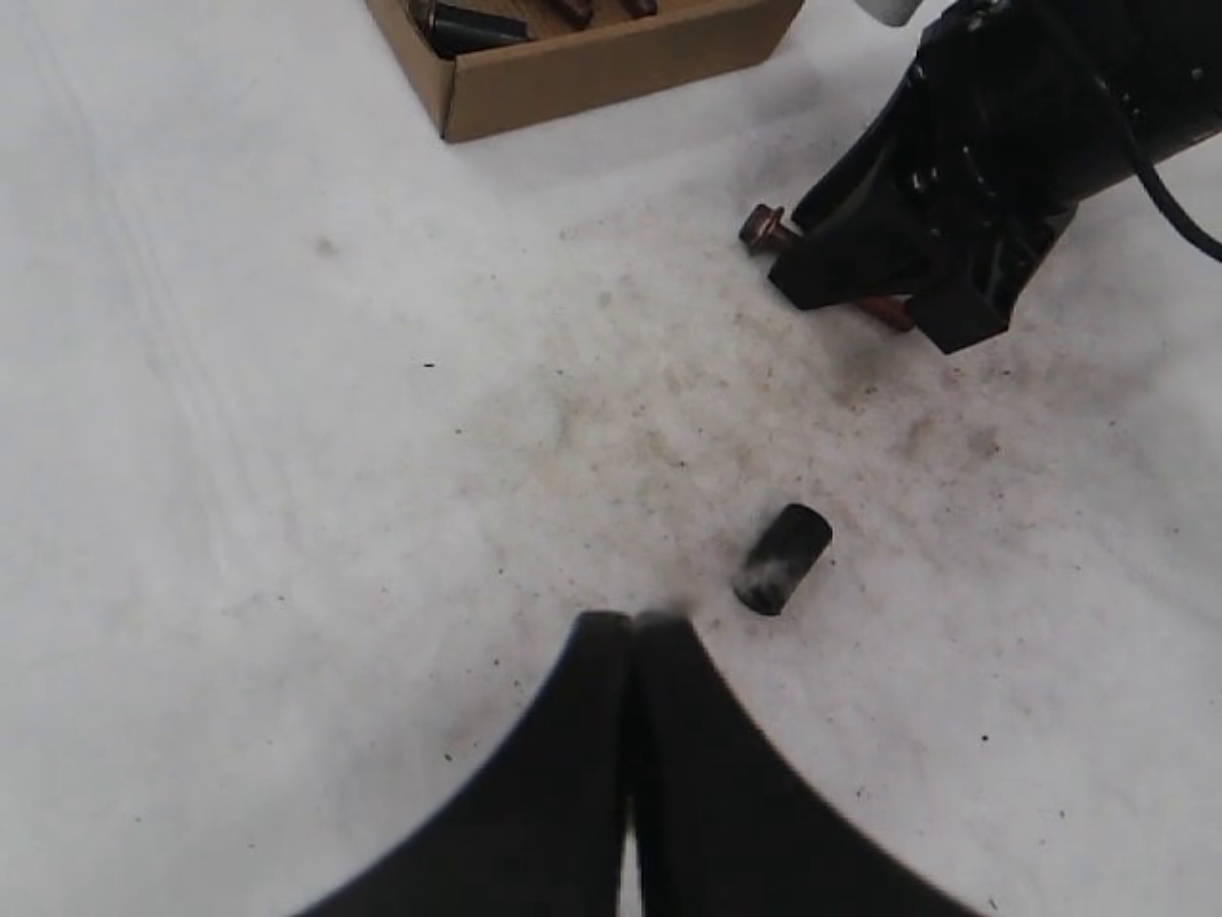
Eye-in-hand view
[request] The sleeve at <783, 558> — how wide is it in reality in inches? Return JSON.
[reply] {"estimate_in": 0.7}
[request] Measure the sleeve at <783, 558> to the box at <611, 65>, straight line. Report lengths in inches. Return JSON.
[reply] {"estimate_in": 7.5}
[request] Need depth of the box at <611, 65> from the camera. Report lengths in inches. Return JSON.
[reply] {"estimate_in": 13.8}
[request] So how far away from us is the sleeve at <783, 558> in this picture in inches? Return JSON.
[reply] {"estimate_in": 11.5}
[request] How long is the sleeve at <783, 558> physically in inches? Return JSON.
[reply] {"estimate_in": 1.5}
